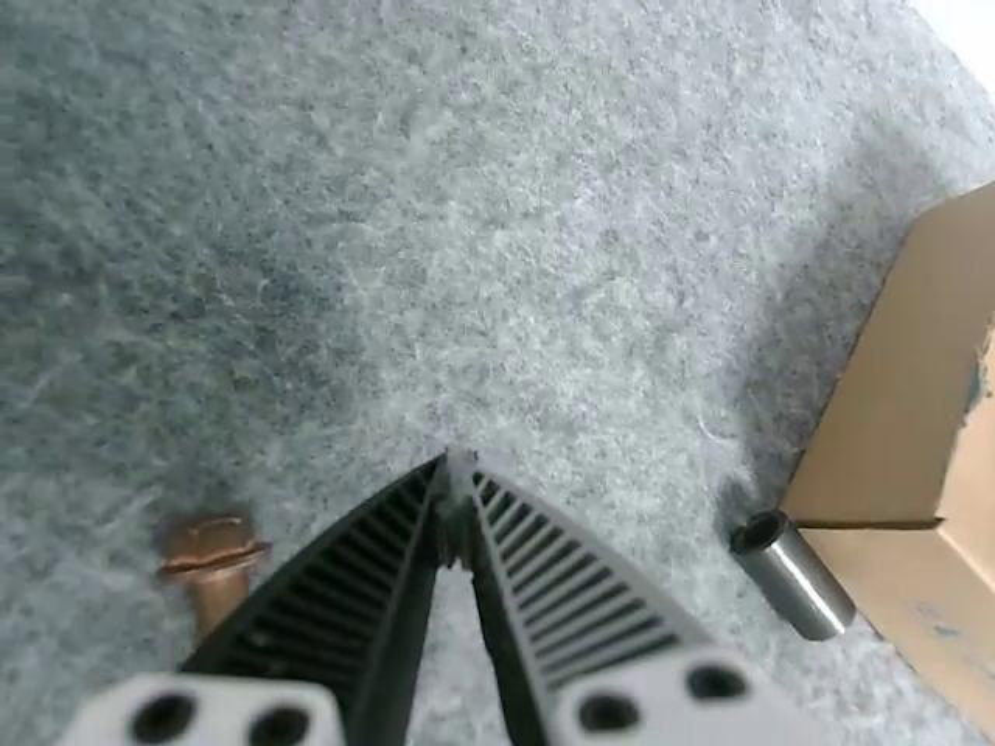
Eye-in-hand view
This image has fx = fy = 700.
Next: the copper bolt or the cardboard box, which is closer to the camera? Answer: The copper bolt
Is the breadth of the dark metal sleeve smaller than 0.7 cm? Answer: No
Estimate how far from the lens the dark metal sleeve is. Answer: About 19.0 cm
Say how far the dark metal sleeve at [793, 577] is from the cardboard box at [910, 420]. Answer: About 5.4 cm
